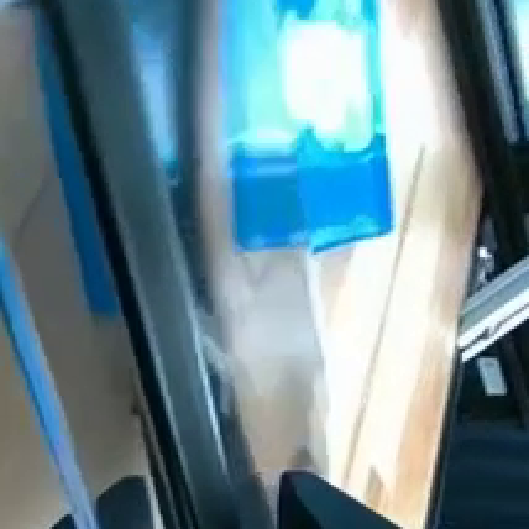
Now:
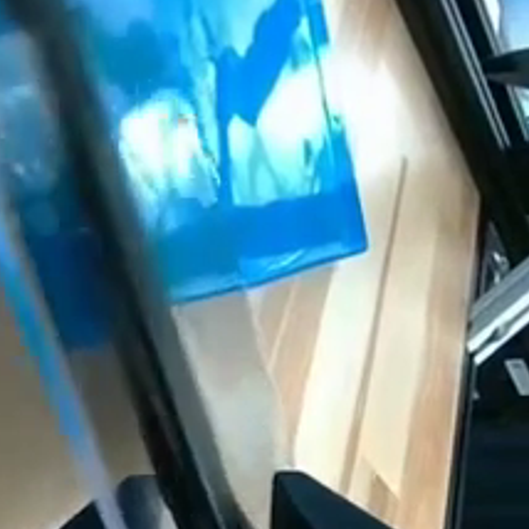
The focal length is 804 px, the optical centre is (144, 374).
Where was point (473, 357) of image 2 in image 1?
[461, 354]
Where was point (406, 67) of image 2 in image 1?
[433, 49]
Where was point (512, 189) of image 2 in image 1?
[515, 185]
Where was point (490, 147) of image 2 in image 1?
[499, 140]
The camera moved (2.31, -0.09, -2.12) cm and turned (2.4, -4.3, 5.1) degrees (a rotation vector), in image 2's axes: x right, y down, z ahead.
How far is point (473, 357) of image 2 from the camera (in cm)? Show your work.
Match in image 1: (461, 354)
Lens distortion: small
Without the rotation = (461, 354) rotated by (-2.4, 4.3, -5.1) degrees = (531, 356)
Disparity in x = 531 - 473 = 58 px
Pixels from centre = 531 - 144 = 387 px
Depth = (focal length · move right - pixels from centre · move ahead) / disparity = (804 · 2.31 - 387 · (-2.12)) / 58 = (1857.24 - (-820.44)) / 58 = 2677.68 / 58 = 46.2 cm
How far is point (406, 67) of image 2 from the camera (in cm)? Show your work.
Match in image 1: (433, 49)
Lens distortion: small
Without the rotation = (433, 49) rotated by (-2.4, 4.3, -5.1) degrees = (468, 52)
Disparity in x = 468 - 406 = 62 px
Pixels from centre = 468 - 144 = 324 px
Depth = (focal length · move right - pixels from centre · move ahead) / disparity = (804 · 2.31 - 324 · (-2.12)) / 62 = (1857.24 - (-686.88)) / 62 = 2544.12 / 62 = 41.0 cm
